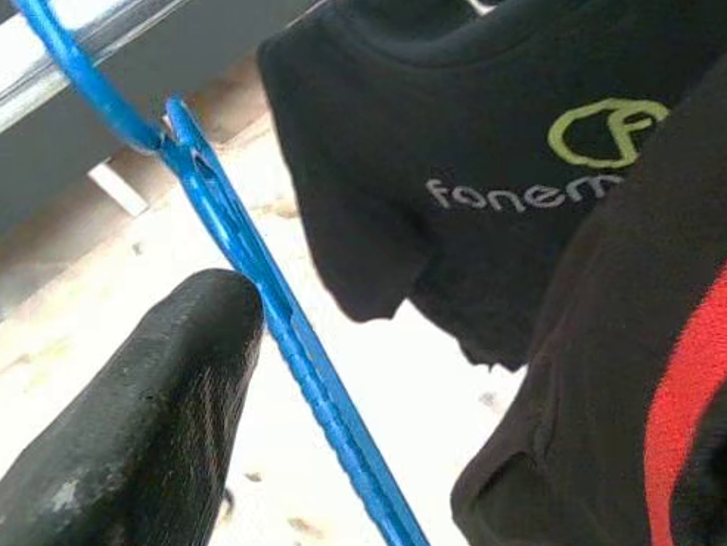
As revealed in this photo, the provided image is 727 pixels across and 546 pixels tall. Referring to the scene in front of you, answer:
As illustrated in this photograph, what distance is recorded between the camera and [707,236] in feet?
0.260

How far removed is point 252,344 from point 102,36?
92 mm

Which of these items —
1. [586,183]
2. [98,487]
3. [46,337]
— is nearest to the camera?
[98,487]

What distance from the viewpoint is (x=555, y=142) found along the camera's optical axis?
0.305m

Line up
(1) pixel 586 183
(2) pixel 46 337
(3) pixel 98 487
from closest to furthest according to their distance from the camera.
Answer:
(3) pixel 98 487
(1) pixel 586 183
(2) pixel 46 337

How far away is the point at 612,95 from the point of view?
261 mm

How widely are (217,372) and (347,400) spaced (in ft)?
0.152

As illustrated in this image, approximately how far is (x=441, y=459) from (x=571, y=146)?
2.131 ft

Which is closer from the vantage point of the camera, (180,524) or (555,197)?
(180,524)

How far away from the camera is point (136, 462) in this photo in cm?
6.1

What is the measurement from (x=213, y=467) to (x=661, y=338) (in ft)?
0.221

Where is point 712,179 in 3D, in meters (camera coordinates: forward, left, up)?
(0.080, -0.049, 0.013)

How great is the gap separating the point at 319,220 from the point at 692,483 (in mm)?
413

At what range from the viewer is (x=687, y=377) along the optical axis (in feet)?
0.258

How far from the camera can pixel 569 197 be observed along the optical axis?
0.350 metres

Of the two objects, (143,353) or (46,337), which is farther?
(46,337)

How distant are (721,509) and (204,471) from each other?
6.6cm

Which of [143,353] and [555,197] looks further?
[555,197]

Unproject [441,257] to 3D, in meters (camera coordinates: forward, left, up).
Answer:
(0.510, -0.068, 0.013)

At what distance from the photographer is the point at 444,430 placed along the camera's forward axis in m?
0.872

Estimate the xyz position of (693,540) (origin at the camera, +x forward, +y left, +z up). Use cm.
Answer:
(7.3, -4.3, -3.5)

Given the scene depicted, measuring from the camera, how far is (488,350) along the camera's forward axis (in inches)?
26.21

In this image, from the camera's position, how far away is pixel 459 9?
0.899 ft
